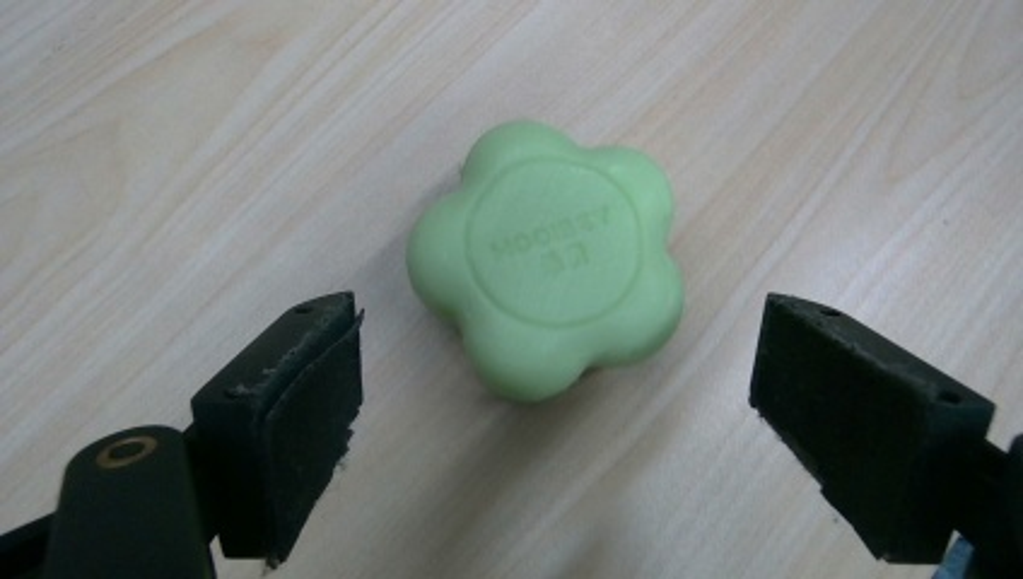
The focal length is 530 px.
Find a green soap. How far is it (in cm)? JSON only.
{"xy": [541, 266], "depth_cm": 11.2}
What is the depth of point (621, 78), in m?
0.162
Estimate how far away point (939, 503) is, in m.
0.064
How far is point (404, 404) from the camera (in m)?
0.140
